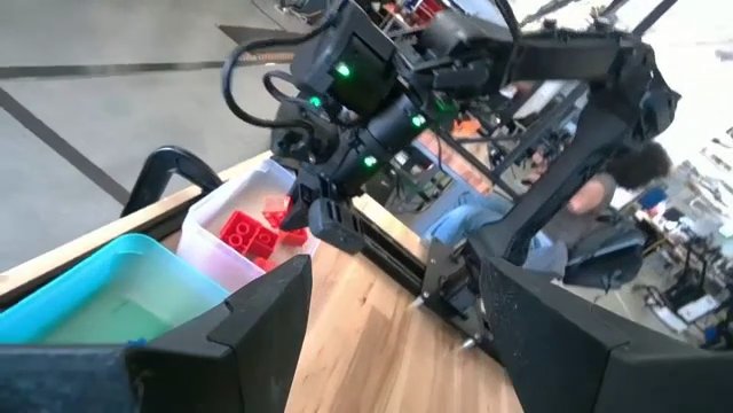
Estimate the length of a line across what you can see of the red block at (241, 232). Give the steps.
True size ~ 3.5 cm
Opposite edges: (227, 222), (252, 240)
Size in the image = sqrt((252 - 227)**2 + (240 - 222)**2) = 31 px
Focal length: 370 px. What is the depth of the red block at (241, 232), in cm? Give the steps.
Distance = focal length * true size / size in the image = 370 * 3.5 / 31 = 41.8 cm
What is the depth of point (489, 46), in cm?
31.2
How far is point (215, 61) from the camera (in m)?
2.922
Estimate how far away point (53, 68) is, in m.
1.755
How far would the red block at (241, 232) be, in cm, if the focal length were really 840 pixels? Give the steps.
Distance = focal length * true size / size in the image = 840 * 3.5 / 31 = 94.8 cm
